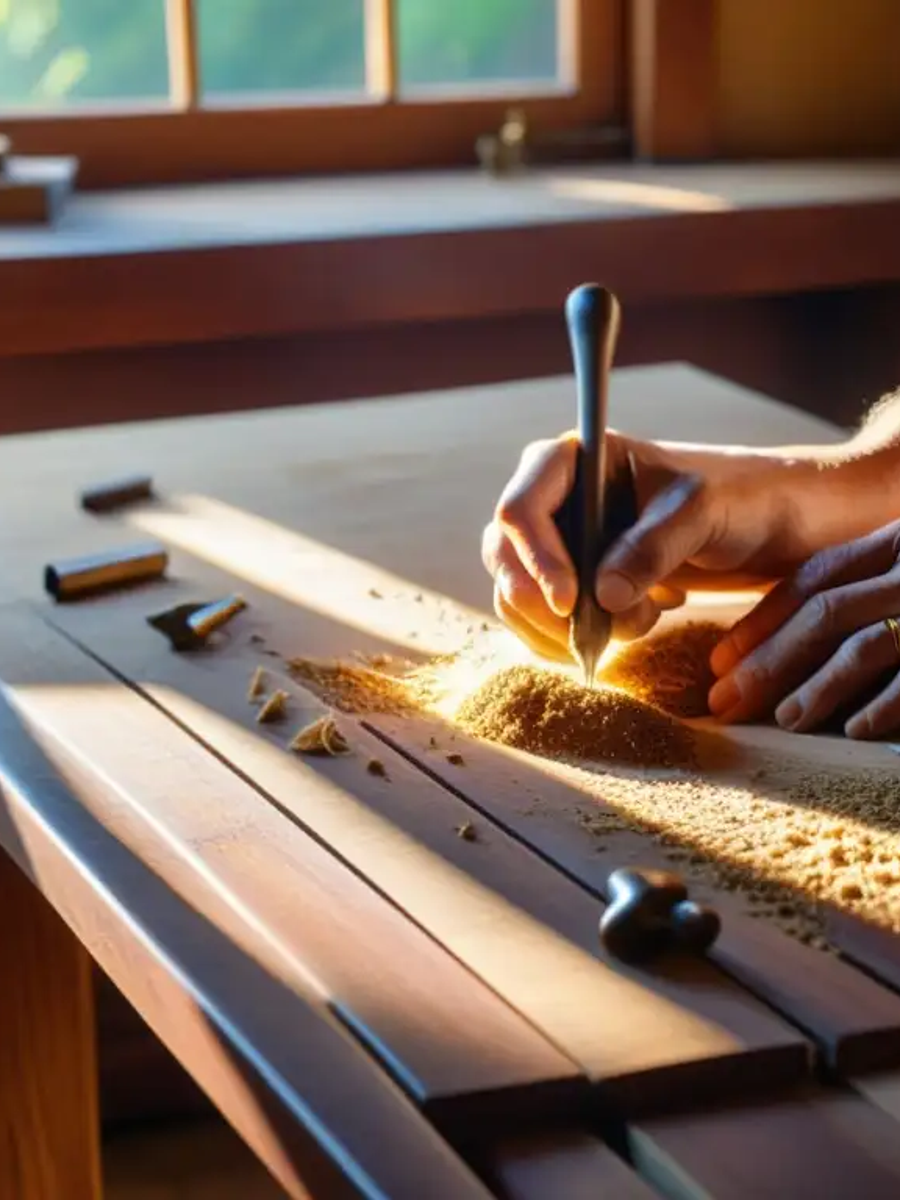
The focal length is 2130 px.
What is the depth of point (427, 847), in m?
0.997
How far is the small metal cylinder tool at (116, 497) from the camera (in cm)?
170.3
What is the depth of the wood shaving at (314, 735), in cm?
120.3
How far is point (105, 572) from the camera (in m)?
1.503
